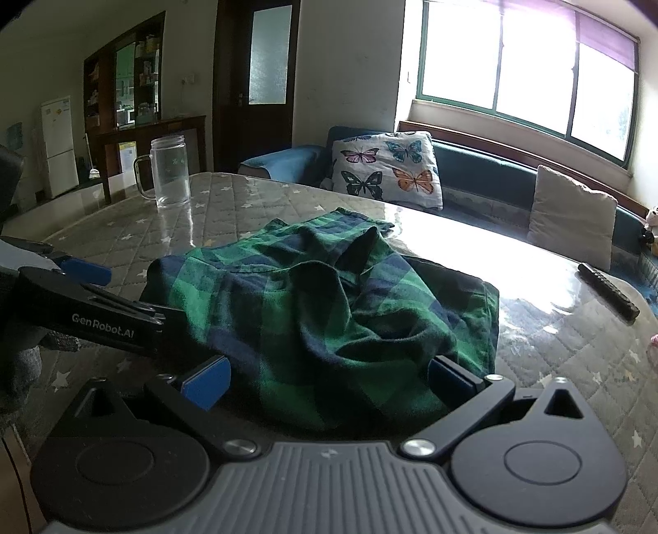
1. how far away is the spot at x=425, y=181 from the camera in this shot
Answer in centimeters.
The spot at x=425, y=181 lies at roughly 155.7 cm from the camera.
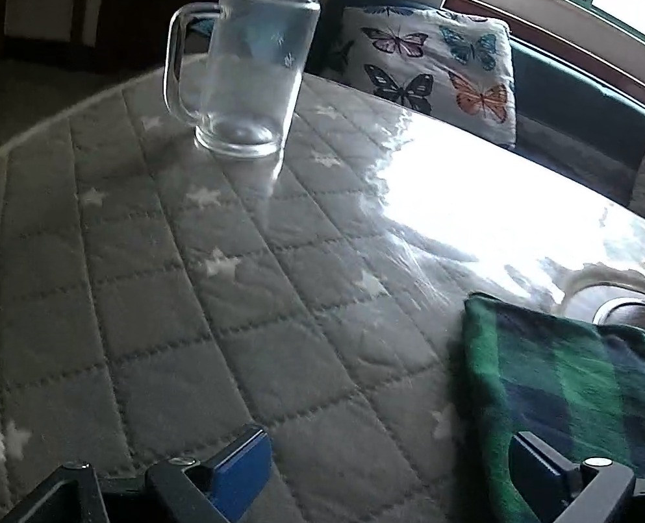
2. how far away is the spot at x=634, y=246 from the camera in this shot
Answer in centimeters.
The spot at x=634, y=246 lies at roughly 46.7 cm from the camera.
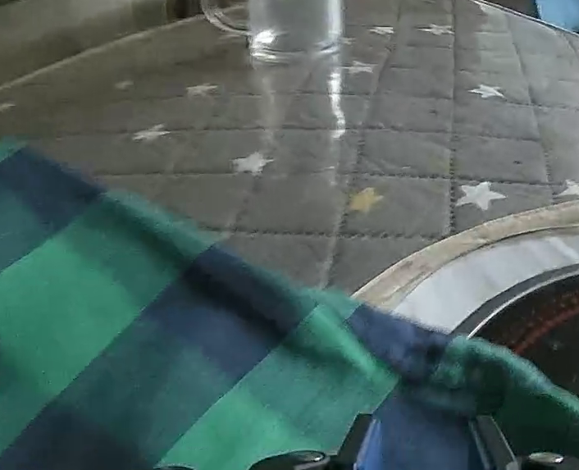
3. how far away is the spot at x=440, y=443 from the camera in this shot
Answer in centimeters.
The spot at x=440, y=443 lies at roughly 15.5 cm from the camera.
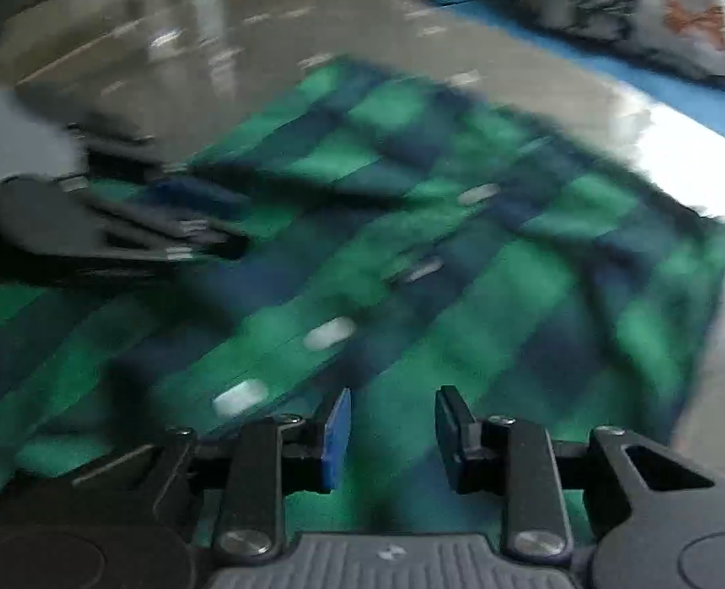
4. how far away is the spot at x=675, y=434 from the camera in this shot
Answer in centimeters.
The spot at x=675, y=434 lies at roughly 20.4 cm from the camera.
